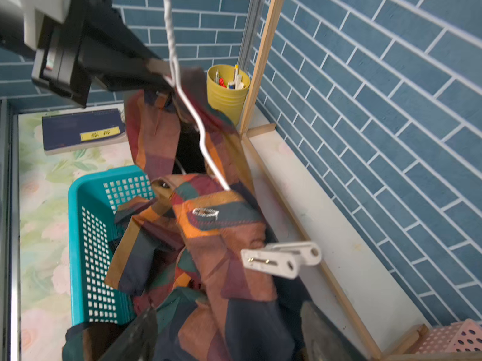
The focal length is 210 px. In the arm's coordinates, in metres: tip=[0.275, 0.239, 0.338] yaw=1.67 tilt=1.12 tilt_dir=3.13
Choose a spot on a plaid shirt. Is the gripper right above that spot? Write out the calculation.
Plaid shirt: at (214, 232)
Where the gripper would land: (181, 350)
Offset right in the image ~ 0.001 m
Offset up in the image ~ 0.061 m
Image right, in the arm's axes = (cos(yaw), sin(yaw)) = (cos(1.67), sin(1.67)) = (-0.099, 0.995)
Image up, in the arm's axes = (-sin(yaw), cos(yaw)) = (-0.995, -0.099)
Move = offset right * image right + offset up * image up = 0.001 * (-0.099, 0.995) + 0.061 * (-0.995, -0.099) = (-0.061, -0.005) m
Target = tip + move = (0.275, 0.239) + (-0.061, -0.005) = (0.214, 0.234) m
Distance to move = sqrt((-0.061)**2 + (-0.005)**2) = 0.061 m
Lined up (within 0.02 m)? 0.061 >= 0.02, so no
